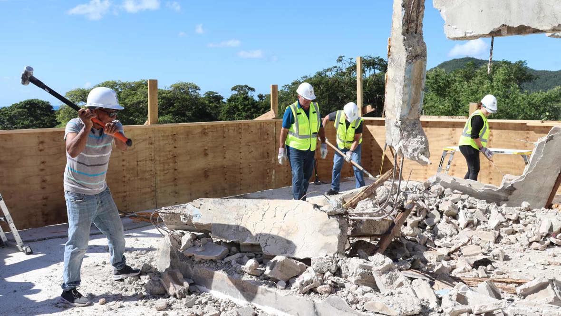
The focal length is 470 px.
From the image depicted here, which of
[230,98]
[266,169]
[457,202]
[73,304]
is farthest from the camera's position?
[230,98]

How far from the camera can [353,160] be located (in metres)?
8.82

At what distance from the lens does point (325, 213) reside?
4.52 meters

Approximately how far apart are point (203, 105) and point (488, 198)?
20282 mm

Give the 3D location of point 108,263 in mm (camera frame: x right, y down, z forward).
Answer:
(-1948, 1196, 5340)

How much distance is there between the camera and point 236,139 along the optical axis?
9336mm

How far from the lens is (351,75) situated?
2494cm

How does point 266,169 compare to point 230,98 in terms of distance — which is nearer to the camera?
point 266,169

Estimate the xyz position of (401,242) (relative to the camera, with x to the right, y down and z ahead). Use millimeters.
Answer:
(1350, 945, 5293)

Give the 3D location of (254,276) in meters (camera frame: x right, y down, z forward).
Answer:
(-0.23, 1.07, 4.28)

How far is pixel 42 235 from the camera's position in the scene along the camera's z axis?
648 centimetres

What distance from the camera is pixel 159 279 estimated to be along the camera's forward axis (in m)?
4.54

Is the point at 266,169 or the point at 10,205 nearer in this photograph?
the point at 10,205

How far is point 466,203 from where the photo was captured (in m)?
6.57

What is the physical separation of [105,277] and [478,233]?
440cm

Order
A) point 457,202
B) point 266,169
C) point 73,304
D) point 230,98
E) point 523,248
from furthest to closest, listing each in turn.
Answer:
point 230,98 > point 266,169 > point 457,202 > point 523,248 > point 73,304

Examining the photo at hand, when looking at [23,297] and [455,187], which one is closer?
[23,297]

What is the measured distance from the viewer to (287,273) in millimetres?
4109

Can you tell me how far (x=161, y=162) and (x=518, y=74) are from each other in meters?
29.6

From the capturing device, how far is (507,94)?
26.5 meters

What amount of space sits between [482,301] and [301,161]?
364 centimetres

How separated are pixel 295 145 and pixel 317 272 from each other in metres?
2.92

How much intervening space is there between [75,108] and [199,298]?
6.64 ft
